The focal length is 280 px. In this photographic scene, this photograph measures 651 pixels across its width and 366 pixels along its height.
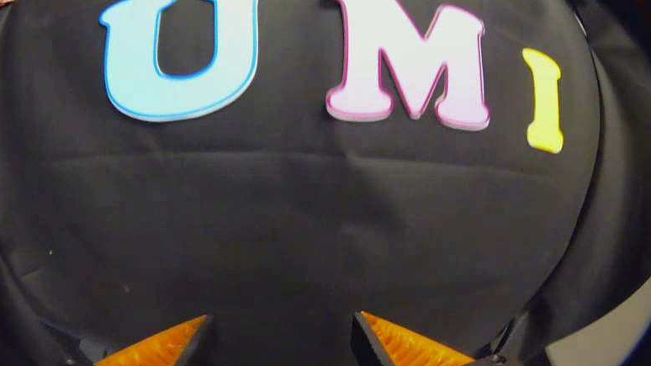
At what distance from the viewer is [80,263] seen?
0.423m

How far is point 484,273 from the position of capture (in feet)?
2.052

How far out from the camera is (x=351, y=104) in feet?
1.475

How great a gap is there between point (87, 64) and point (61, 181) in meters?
0.279

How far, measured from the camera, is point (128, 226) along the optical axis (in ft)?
1.399

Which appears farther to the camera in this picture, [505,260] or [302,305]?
[505,260]

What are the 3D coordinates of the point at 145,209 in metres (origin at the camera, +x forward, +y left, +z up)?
(0.427, 0.329, -0.049)

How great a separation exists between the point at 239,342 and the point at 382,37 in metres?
0.820

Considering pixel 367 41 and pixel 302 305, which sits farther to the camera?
pixel 302 305

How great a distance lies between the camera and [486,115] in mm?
502

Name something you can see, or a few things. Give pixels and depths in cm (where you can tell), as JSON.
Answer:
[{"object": "black cloth wall", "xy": [281, 228], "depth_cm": 48.8}, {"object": "pale panel", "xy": [600, 350]}]

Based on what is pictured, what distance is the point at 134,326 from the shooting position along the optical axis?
493mm

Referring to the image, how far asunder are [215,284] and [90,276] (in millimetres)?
334

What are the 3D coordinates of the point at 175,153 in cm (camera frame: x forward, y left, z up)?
(41.4, 25.0, 6.2)

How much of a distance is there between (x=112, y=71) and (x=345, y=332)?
2.708 ft

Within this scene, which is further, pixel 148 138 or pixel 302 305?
pixel 302 305

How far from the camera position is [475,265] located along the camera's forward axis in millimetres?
609

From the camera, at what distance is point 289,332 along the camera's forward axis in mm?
560
